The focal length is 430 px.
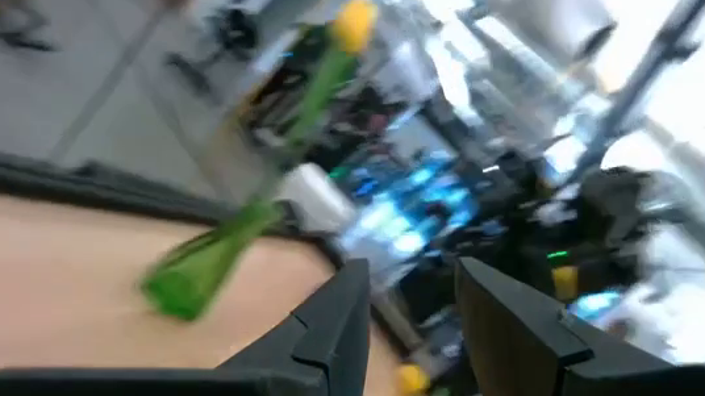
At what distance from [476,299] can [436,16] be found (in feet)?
17.378

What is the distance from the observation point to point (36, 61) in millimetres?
2481

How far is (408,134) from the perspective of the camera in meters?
5.062

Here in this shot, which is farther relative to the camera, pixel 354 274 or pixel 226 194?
pixel 226 194

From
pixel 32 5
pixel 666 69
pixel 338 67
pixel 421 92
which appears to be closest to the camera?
pixel 338 67

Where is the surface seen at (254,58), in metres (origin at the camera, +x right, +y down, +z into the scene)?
(-1.178, -1.683, 5.239)

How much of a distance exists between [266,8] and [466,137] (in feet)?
9.784

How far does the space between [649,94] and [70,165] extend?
4180 millimetres

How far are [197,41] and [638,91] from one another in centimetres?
484.0

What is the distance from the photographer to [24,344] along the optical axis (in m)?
0.258

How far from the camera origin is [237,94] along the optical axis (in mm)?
5364

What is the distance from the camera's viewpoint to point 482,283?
8.6 cm

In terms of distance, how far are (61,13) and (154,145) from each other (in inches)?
51.99

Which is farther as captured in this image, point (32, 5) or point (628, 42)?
point (628, 42)

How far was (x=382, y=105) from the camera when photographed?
17.109 ft

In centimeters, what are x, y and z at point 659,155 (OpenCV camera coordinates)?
(294.7, -40.5, 394.2)

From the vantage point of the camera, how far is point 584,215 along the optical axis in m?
0.440

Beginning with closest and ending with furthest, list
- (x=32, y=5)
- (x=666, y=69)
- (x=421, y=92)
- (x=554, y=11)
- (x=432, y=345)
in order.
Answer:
(x=432, y=345)
(x=32, y=5)
(x=666, y=69)
(x=554, y=11)
(x=421, y=92)

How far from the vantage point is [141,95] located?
11.067 ft

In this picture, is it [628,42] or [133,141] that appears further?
[628,42]

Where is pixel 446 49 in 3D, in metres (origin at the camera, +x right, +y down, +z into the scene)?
(1.077, -1.695, 4.855)

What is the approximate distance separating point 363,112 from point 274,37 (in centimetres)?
152.4

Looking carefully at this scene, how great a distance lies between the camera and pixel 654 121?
385.4cm
